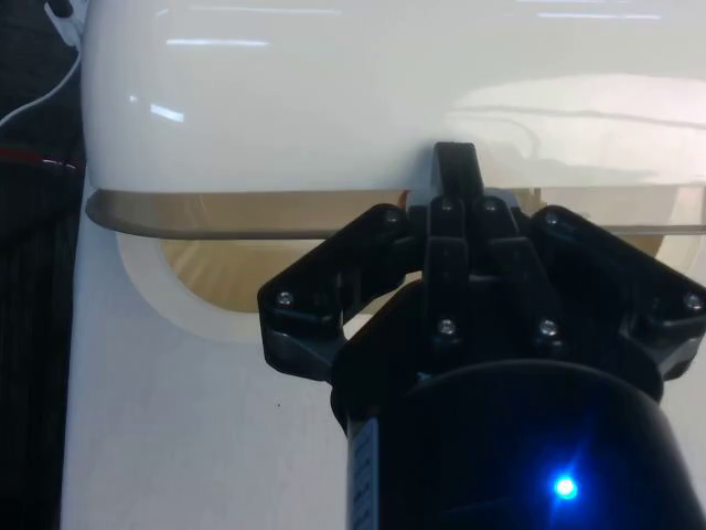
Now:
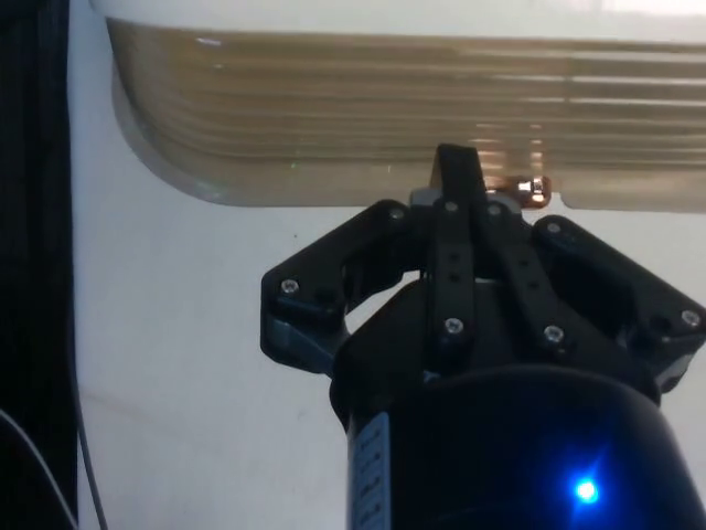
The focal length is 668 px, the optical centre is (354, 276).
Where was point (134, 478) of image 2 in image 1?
out of view
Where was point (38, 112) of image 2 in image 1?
[48, 315]
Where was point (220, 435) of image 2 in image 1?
out of view
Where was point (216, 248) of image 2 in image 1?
[202, 421]
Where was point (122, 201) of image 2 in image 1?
[115, 376]
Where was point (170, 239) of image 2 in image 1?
[158, 412]
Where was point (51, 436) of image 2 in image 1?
out of view
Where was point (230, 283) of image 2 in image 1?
[214, 456]
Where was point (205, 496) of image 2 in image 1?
out of view
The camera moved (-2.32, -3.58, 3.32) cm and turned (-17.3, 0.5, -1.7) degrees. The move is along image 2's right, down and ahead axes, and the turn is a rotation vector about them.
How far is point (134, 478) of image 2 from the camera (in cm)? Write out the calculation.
In image 1: out of view, so can't triangulate
Depth by eye: about 74.5 cm
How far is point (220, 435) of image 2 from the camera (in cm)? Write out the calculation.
In image 1: out of view, so can't triangulate
Depth by eye: about 70.7 cm
